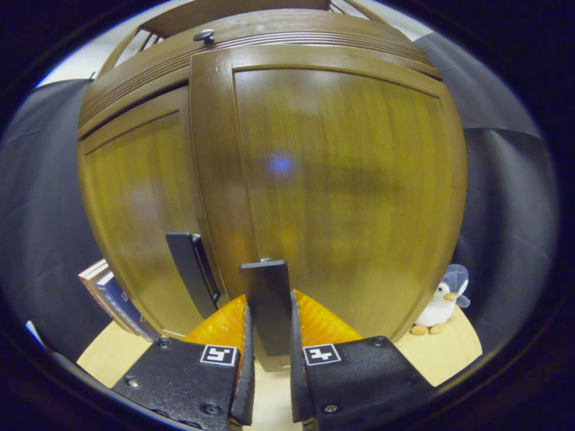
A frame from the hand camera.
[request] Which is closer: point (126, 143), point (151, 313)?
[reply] It looks like point (126, 143) is nearer.
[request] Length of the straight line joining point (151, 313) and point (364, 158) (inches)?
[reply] That's roughly 19.0 in.
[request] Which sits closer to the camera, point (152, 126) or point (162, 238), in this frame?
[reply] Point (152, 126) is in front.
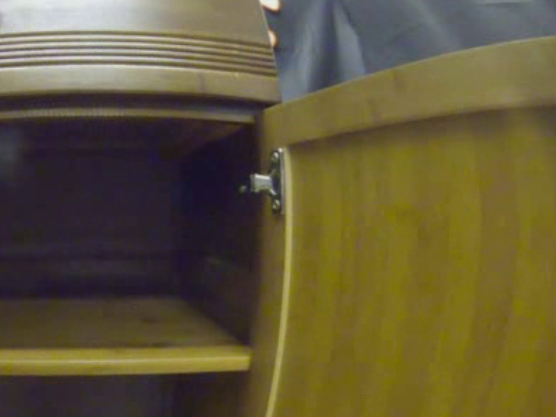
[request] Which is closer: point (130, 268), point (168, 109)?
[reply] It looks like point (168, 109) is nearer.
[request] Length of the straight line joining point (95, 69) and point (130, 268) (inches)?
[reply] That's roughly 15.1 in.
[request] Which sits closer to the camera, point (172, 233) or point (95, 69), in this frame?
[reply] Point (95, 69) is in front.
